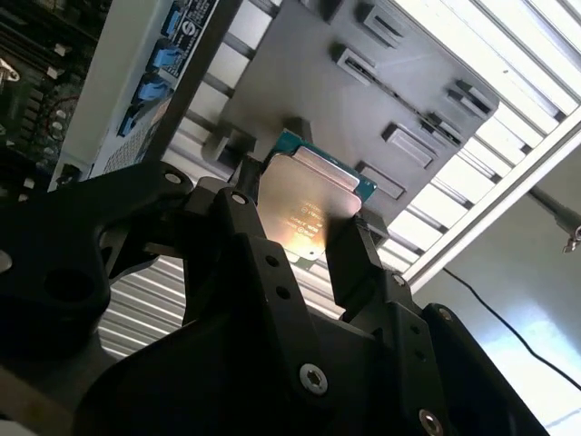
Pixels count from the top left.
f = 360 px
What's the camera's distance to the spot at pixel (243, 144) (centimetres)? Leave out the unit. 34.5
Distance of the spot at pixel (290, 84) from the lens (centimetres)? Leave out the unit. 32.7
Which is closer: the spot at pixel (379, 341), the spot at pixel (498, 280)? spot at pixel (379, 341)
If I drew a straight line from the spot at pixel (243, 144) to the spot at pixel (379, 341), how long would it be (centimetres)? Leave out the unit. 28.1
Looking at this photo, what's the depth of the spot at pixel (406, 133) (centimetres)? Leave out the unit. 35.1
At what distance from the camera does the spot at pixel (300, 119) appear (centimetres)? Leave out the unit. 34.3
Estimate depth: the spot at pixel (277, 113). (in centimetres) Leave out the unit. 34.1
